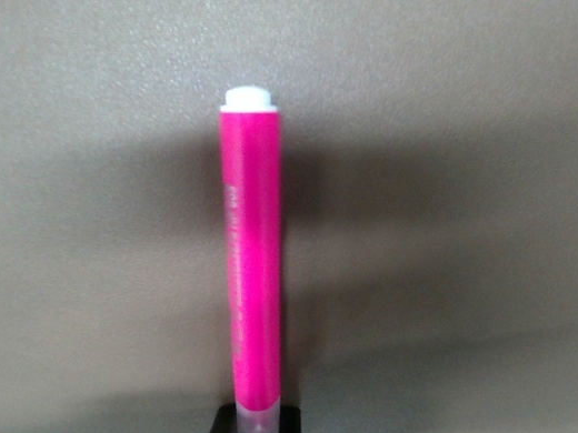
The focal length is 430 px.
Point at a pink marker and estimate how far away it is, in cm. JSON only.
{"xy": [250, 130], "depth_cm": 10.3}
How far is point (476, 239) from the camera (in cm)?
13.4
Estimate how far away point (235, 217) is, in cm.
11.3
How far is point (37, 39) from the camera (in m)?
0.112
